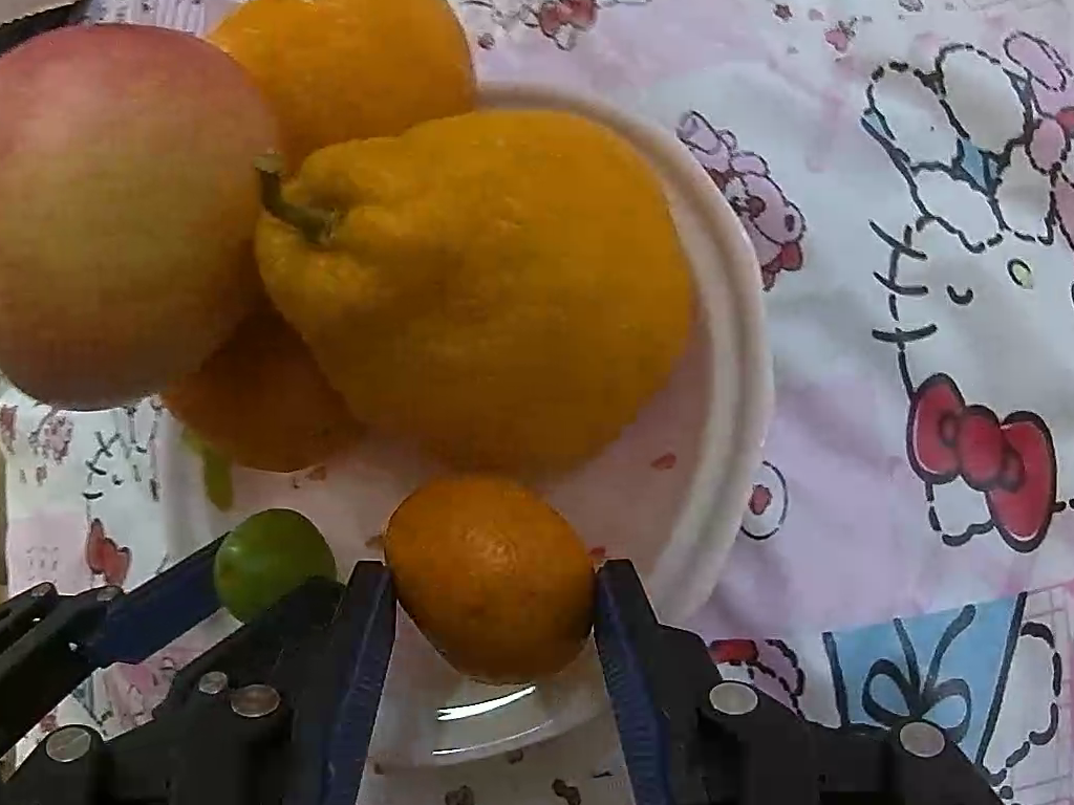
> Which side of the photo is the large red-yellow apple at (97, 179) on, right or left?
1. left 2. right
1. left
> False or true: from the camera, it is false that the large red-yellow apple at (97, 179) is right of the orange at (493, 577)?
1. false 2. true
2. true
